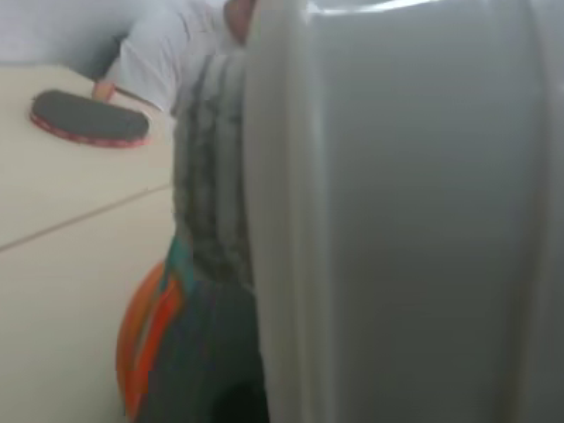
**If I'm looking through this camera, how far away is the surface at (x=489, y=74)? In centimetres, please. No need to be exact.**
Approximately 5 centimetres.

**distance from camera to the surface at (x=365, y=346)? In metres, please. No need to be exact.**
Approximately 0.05 metres.

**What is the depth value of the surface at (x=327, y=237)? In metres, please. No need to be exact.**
Approximately 0.05 metres.

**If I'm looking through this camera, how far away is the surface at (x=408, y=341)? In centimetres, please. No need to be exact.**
Approximately 5 centimetres.

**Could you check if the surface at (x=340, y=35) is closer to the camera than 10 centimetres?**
Yes.

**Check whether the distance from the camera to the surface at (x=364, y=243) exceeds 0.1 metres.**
No.

